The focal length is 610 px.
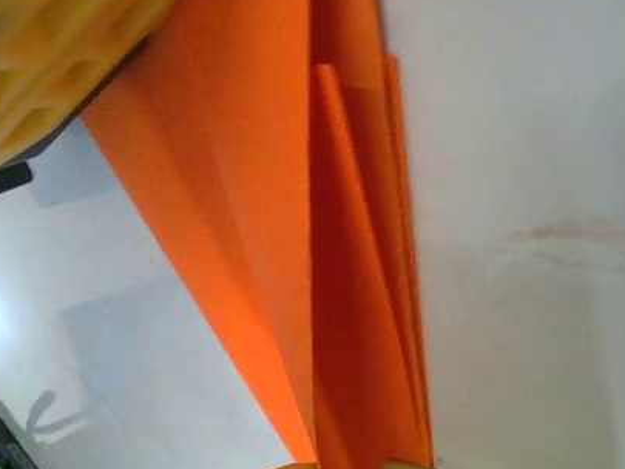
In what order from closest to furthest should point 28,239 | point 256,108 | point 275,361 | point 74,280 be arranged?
point 256,108 < point 275,361 < point 74,280 < point 28,239

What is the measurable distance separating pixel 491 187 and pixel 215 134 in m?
0.05

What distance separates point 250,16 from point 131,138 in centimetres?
5.0

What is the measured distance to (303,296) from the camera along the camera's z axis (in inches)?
3.38

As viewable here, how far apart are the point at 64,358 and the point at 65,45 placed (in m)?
0.19

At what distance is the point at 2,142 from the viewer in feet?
0.29

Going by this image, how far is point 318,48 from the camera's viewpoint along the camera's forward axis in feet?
0.24

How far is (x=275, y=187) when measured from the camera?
0.08 meters

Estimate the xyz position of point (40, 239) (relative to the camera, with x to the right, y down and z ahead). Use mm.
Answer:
(-91, 2, 209)

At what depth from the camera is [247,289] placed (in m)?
0.10

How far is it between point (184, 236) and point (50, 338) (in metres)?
0.16

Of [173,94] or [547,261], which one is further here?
[173,94]

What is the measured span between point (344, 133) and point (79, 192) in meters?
0.11

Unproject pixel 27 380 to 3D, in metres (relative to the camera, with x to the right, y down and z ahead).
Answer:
(-0.147, 0.076, 0.315)

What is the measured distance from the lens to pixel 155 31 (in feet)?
0.32

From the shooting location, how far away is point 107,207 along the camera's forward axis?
0.15 metres

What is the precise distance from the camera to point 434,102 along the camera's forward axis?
66 mm

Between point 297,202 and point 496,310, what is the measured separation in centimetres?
3.0

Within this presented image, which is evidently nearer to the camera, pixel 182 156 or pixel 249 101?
pixel 249 101

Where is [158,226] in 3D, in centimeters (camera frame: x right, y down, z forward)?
(-3.1, -0.2, 12.4)

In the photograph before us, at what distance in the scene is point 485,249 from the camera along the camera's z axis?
65 mm

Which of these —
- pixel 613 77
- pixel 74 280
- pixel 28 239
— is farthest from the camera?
pixel 28 239

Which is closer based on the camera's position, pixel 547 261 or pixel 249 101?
pixel 547 261
